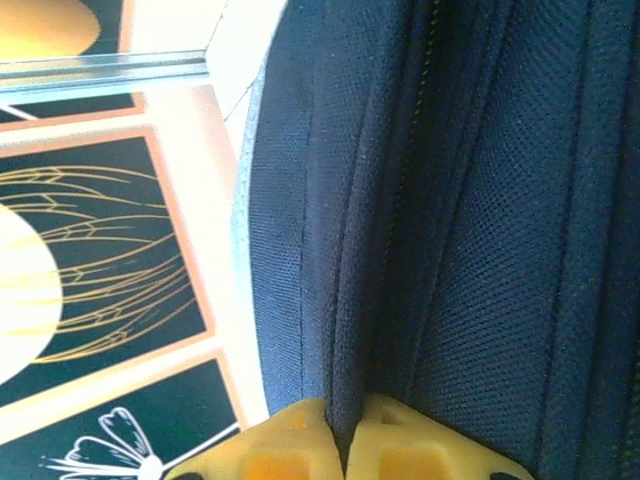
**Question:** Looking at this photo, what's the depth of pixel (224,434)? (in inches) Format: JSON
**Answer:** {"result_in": 26.2}

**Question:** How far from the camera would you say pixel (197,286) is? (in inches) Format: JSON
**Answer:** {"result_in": 26.8}

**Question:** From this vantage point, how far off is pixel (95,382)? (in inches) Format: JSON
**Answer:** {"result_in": 23.9}

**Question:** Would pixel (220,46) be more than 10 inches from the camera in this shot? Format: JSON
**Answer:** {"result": true}

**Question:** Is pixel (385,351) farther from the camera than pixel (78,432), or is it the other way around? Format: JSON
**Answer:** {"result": "pixel (78,432)"}

